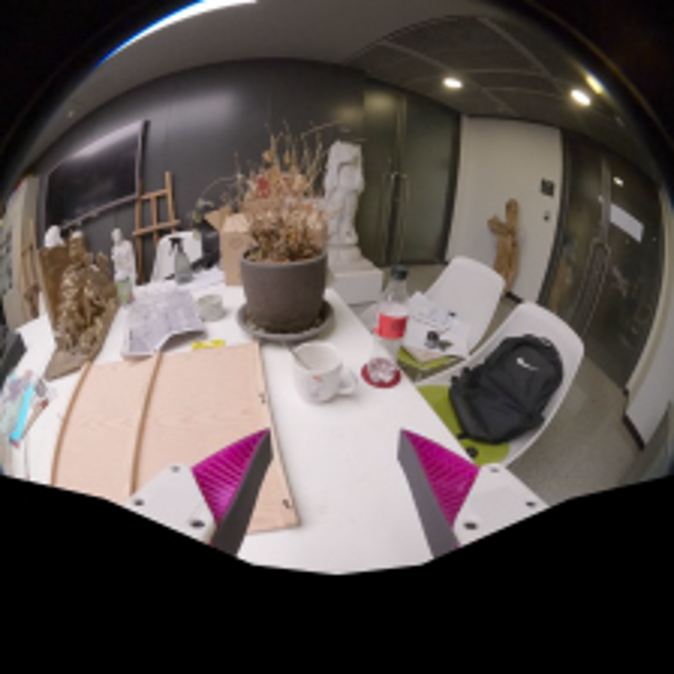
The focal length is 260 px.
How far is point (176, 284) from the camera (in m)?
0.95
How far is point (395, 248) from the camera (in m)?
3.41
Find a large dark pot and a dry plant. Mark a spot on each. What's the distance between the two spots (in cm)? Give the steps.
Large dark pot: at (284, 290), depth ≈ 57.8 cm
Dry plant: at (287, 206), depth ≈ 58.1 cm
Offset in the image plane ≈ 21.6 cm
Depth offset = 58.1 - 57.8 = 0.3 cm
Distance = sqrt(offset in the image plane^2 + depth offset^2) = sqrt(21.6^2 + 0.3^2) = 21.6 cm
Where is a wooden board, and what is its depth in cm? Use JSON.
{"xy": [166, 416], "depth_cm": 41.4}
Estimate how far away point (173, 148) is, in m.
1.53
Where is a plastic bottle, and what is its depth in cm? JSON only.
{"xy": [392, 320], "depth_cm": 45.4}
